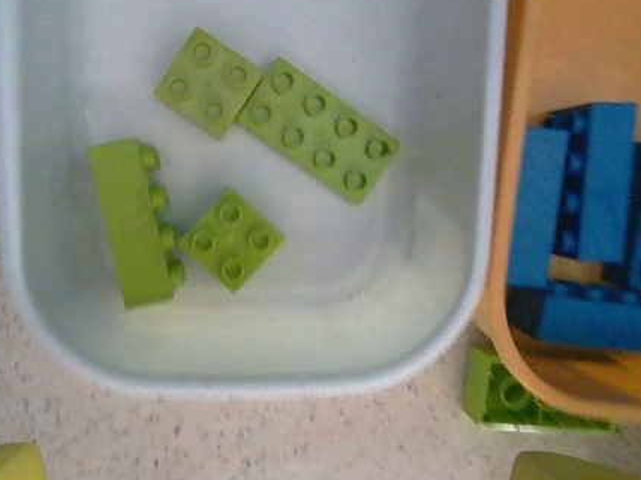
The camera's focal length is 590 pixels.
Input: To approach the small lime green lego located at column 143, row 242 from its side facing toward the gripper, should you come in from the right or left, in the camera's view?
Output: right
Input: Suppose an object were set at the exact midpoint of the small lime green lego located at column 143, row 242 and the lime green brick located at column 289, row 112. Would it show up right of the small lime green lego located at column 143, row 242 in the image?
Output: yes
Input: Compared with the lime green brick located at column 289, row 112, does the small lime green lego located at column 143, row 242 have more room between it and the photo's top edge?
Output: yes
